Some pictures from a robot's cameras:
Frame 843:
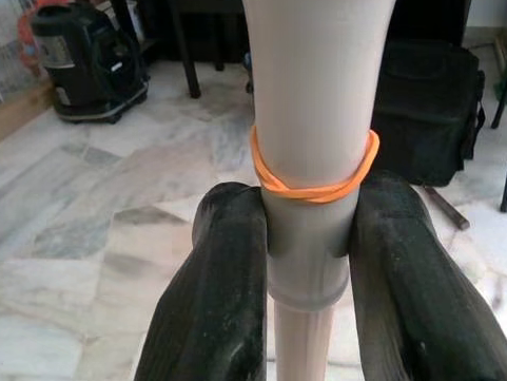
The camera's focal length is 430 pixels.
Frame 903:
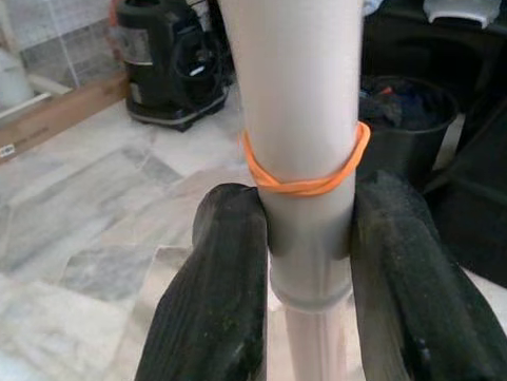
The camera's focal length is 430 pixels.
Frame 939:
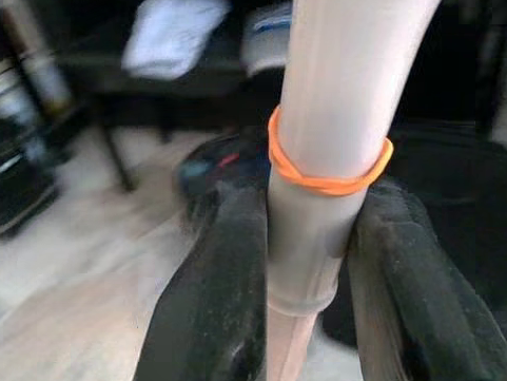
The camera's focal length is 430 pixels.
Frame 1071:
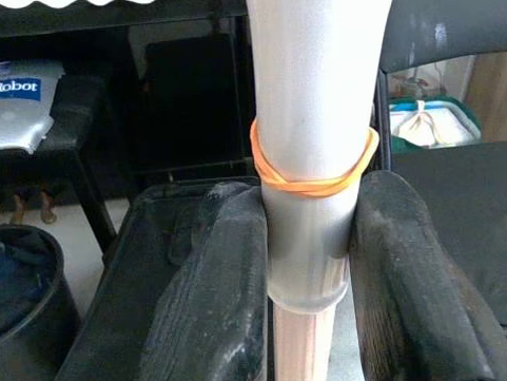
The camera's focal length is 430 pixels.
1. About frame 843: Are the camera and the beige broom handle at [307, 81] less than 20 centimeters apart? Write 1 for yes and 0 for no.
1
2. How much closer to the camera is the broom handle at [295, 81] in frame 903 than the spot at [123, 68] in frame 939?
87.5 centimeters
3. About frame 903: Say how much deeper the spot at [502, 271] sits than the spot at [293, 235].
83.4 centimeters
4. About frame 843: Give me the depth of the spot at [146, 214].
126.1 centimeters
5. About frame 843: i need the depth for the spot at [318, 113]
6.8 centimeters
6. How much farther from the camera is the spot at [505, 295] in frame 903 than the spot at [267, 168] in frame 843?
84.9 centimeters
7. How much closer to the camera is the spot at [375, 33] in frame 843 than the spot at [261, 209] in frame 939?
2.3 centimeters
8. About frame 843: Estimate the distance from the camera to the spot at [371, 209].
7.9 centimeters
